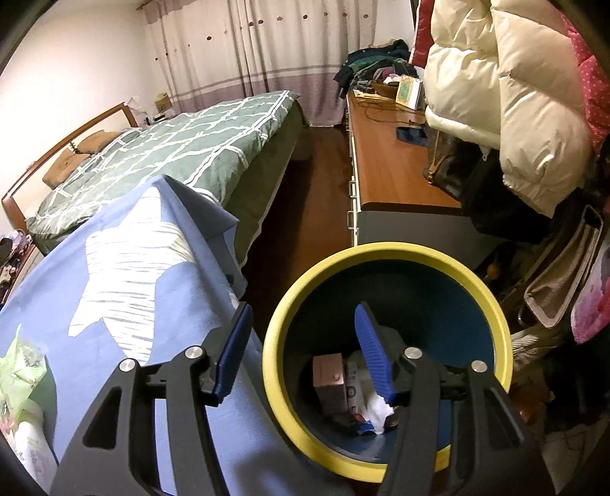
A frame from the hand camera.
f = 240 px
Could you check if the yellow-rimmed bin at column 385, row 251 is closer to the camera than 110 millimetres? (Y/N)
N
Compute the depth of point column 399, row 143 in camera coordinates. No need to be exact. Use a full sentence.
Along the camera's viewing axis, point column 399, row 143 is 735 millimetres out.
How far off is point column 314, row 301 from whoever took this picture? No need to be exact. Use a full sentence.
The range from the camera to point column 314, row 301 is 241 millimetres.
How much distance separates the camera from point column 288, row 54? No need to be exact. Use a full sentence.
Seen from the camera, point column 288, row 54 lies at a depth of 1966 millimetres.
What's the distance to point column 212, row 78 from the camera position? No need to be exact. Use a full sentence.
The distance from the camera to point column 212, row 78 comes out to 2207 millimetres.
